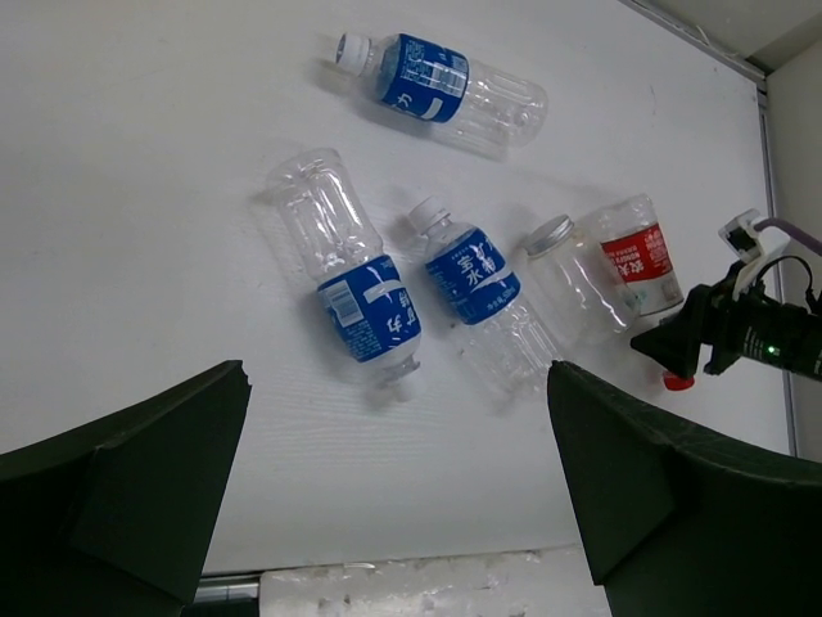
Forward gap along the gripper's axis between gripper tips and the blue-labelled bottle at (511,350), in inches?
8.3 inches more.

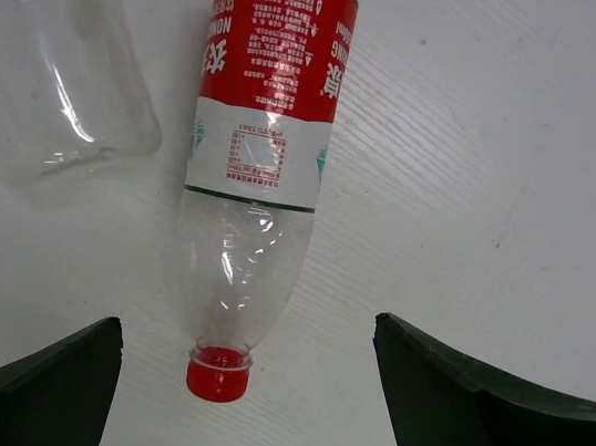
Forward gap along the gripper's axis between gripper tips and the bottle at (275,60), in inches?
3.5 inches more.

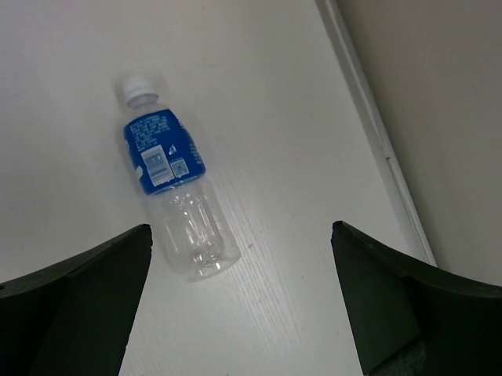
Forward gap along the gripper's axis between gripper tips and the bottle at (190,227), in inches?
4.3 inches more.

